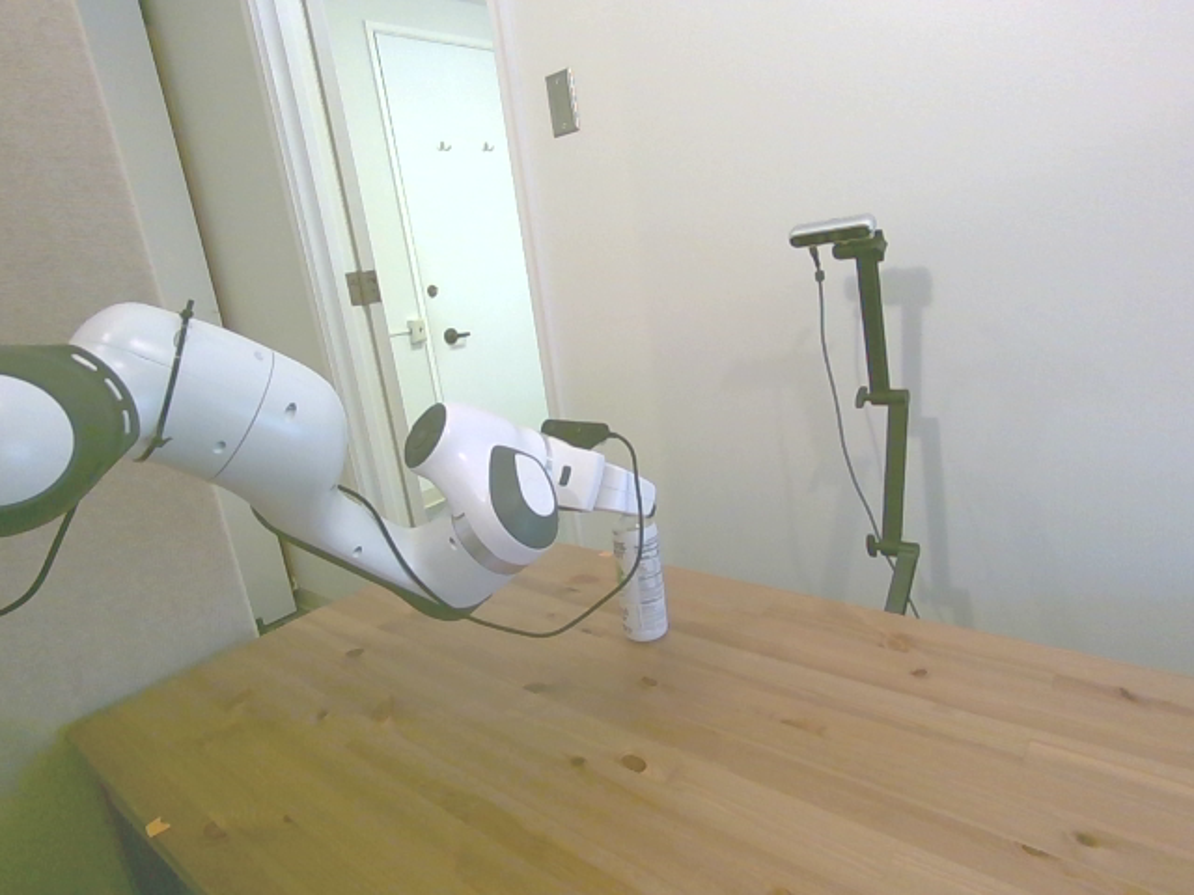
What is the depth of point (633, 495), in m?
0.79
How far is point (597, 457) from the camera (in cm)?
76.9
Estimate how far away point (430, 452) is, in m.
0.69
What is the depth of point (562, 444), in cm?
79.0
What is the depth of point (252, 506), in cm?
57.2
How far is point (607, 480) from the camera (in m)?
0.78
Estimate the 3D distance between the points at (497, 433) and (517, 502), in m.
0.07
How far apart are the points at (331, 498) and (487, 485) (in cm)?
15.0
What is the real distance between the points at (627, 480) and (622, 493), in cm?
1.5
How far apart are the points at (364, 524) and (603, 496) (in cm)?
24.5
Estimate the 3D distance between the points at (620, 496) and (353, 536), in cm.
27.4
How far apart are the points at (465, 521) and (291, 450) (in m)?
0.18
